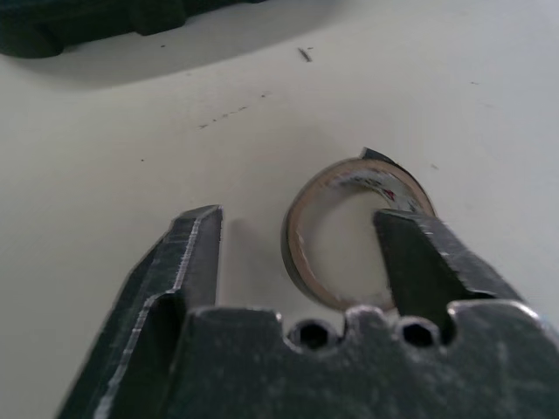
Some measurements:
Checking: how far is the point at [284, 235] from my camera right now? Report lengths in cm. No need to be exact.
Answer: 12
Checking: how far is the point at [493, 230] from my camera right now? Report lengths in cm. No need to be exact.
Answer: 13
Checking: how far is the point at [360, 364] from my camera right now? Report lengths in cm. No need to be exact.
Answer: 6
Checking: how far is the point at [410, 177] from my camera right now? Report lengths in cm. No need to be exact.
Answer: 12
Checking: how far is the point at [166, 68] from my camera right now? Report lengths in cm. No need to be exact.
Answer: 14
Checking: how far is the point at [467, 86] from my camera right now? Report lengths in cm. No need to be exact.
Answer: 16
